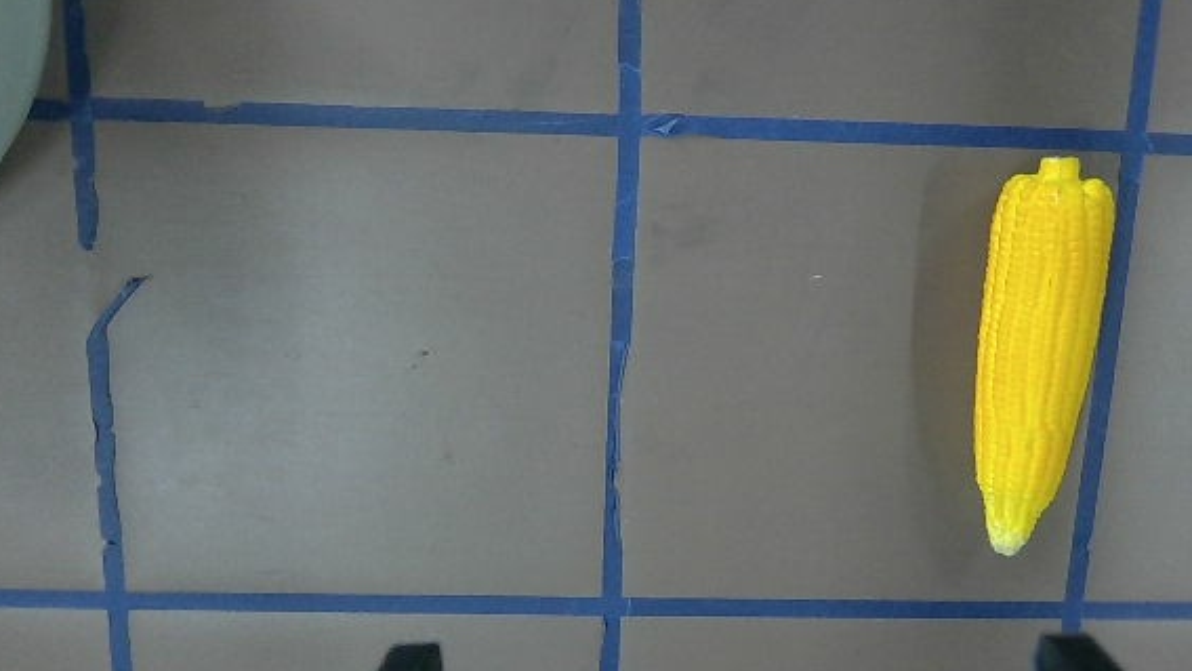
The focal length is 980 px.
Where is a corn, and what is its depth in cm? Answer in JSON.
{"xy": [1052, 217], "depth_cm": 41.5}
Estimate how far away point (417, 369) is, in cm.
46.5
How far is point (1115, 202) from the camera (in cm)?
42.6
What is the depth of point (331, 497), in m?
0.476
